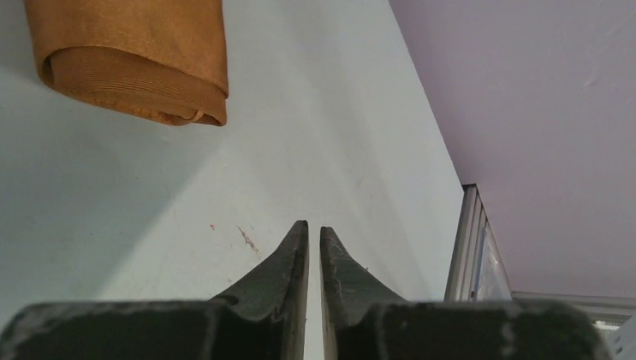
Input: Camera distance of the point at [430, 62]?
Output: The point at [430, 62] sits about 18.4in away.
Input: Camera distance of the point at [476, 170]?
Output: The point at [476, 170] sits about 21.9in away.
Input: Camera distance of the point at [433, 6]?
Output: The point at [433, 6] sits about 16.7in away.
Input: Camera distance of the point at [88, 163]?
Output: The point at [88, 163] sits about 5.3in away.
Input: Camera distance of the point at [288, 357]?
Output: The point at [288, 357] sits about 2.4in away.
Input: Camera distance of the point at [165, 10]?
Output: The point at [165, 10] sits about 5.8in away.
